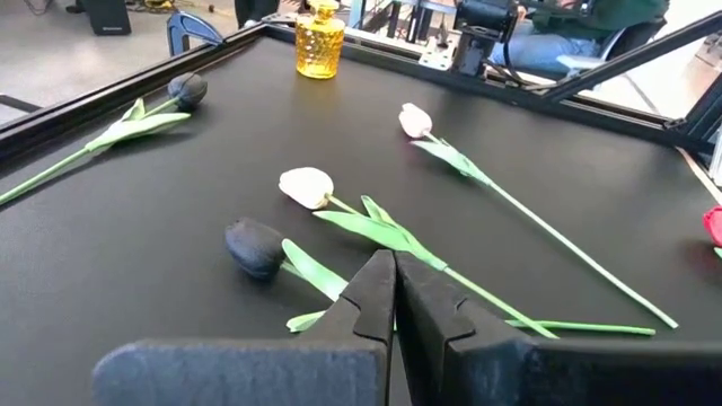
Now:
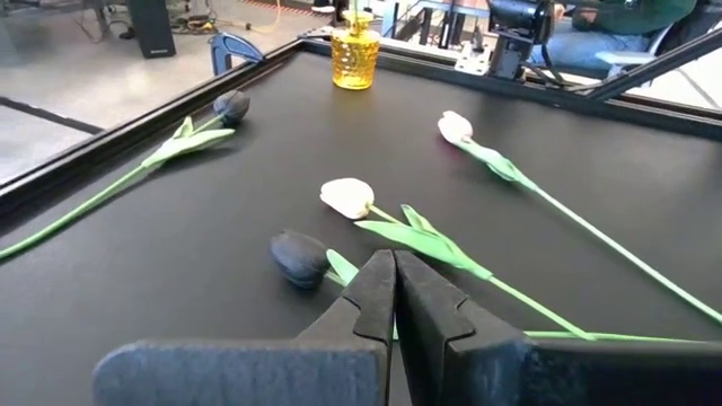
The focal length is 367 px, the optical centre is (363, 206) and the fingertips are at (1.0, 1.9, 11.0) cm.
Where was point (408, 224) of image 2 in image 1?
[367, 215]
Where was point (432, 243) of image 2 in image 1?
[390, 234]
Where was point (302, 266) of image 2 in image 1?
[258, 257]
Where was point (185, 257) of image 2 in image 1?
[133, 246]
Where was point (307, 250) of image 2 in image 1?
[263, 240]
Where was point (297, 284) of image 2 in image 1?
[253, 275]
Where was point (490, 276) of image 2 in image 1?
[445, 267]
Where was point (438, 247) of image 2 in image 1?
[396, 238]
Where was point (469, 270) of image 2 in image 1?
[426, 261]
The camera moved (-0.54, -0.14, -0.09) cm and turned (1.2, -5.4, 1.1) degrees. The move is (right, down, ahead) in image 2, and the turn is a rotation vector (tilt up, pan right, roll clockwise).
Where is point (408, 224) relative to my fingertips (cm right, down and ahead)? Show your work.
Same point in image 1: (367, 215)
Lens distortion: small
With the camera's turn undone = (367, 215) rotated by (-1.2, 5.4, -1.1) degrees = (402, 222)
Shift in x = 402 - 408 = -6 px, too small to triangulate
Depth ~ 32.8 cm
Right of the camera = (x - centre x) * depth / focal length = (408 - 363) * 32.8 / 367 = 4.0 cm
Down from the camera = (y - centre y) * depth / focal length = (224 - 206) * 32.8 / 367 = 1.6 cm
From the fingertips = (right, down, depth) - fingertips = (4.0, 1.6, 32.8) - (1.0, 1.9, 11.0) = (3.0, -0.3, 21.8) cm
If I closed now, would that point be between the fingertips? no
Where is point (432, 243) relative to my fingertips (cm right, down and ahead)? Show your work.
Same point in image 1: (390, 234)
Lens distortion: small
With the camera's turn undone = (390, 234) rotated by (-1.2, 5.4, -1.1) degrees = (426, 241)
Shift in x = 426 - 432 = -6 px, too small to triangulate
Depth ~ 29.0 cm
Right of the camera = (x - centre x) * depth / focal length = (432 - 363) * 29.0 / 367 = 5.5 cm
Down from the camera = (y - centre y) * depth / focal length = (243 - 206) * 29.0 / 367 = 2.9 cm
From the fingertips = (right, down, depth) - fingertips = (5.5, 2.9, 29.0) - (1.0, 1.9, 11.0) = (4.5, 1.0, 18.0) cm
If I closed now, would that point be between the fingertips? no
